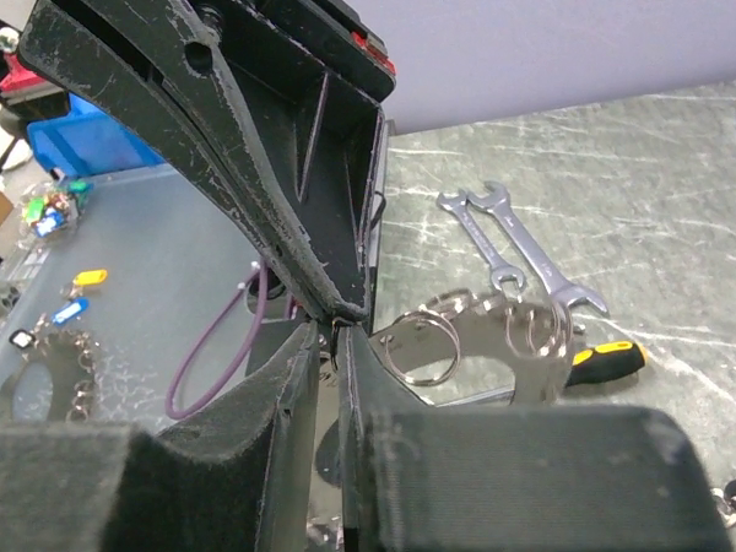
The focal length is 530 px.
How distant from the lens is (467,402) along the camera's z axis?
46.2 cm

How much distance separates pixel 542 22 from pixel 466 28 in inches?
3.54

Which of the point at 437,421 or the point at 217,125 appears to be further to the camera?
the point at 217,125

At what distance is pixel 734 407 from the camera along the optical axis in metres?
0.410

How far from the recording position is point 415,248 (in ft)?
1.968

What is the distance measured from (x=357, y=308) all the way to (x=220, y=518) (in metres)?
0.091

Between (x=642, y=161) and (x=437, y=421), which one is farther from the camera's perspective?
(x=642, y=161)

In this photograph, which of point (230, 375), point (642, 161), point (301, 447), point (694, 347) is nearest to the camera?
point (301, 447)

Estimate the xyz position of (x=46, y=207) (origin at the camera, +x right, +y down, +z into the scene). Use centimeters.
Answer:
(-47.8, -10.1, 76.8)

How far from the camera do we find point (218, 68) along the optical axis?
0.136 metres

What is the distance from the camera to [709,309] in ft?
1.531

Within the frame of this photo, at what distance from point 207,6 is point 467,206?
0.498m

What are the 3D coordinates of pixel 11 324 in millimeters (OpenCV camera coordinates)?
(-469, 64, 681)

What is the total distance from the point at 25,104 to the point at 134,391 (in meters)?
1.055

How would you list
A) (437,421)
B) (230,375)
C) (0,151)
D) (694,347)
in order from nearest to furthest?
1. (437,421)
2. (694,347)
3. (230,375)
4. (0,151)

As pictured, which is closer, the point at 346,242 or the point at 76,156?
the point at 346,242

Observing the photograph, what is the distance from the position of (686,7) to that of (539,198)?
287 mm

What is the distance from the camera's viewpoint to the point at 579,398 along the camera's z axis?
44.3cm

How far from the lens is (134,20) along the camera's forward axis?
0.134 m

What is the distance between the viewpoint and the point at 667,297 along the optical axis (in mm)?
484

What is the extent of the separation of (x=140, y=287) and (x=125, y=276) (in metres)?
0.040

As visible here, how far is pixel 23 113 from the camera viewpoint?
4.200 ft

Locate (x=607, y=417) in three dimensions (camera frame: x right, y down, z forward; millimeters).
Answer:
(15, 9, 35)
